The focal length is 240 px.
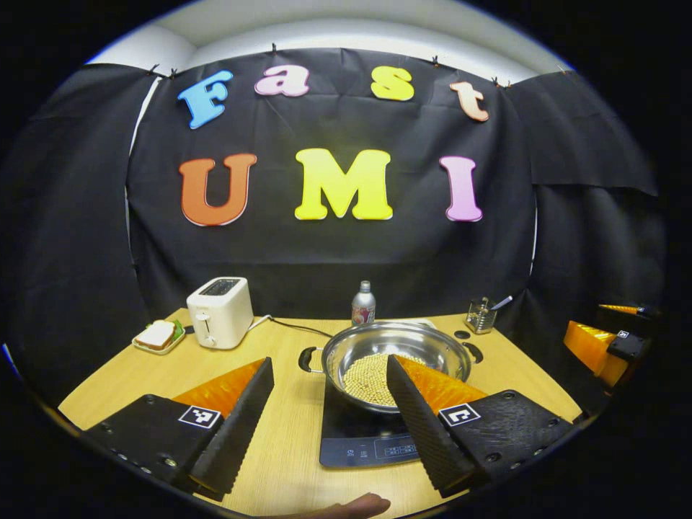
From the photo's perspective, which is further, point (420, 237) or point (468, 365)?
point (420, 237)

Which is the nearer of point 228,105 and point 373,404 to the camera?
point 373,404

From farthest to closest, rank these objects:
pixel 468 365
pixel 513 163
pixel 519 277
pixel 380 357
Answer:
1. pixel 519 277
2. pixel 513 163
3. pixel 380 357
4. pixel 468 365

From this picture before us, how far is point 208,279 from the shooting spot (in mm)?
736

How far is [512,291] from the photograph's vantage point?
801mm

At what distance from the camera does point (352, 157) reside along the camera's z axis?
717 mm

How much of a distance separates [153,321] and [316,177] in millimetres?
925

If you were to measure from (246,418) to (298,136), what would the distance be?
2.736 ft

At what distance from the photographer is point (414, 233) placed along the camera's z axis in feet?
2.53

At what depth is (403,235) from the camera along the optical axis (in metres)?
0.77

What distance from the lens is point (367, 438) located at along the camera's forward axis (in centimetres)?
22.4

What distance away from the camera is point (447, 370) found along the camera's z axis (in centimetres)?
33.1

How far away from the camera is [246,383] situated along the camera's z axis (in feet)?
0.31

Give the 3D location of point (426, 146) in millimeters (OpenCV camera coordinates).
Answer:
(301, -472, 721)

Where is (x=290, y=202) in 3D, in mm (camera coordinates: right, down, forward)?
(-181, -214, 728)

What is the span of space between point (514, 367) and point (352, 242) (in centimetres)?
64.3

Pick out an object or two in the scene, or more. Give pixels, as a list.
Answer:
- induction cooktop [364, 440]
- wooden worktop [285, 447]

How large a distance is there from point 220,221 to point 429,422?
0.82 m
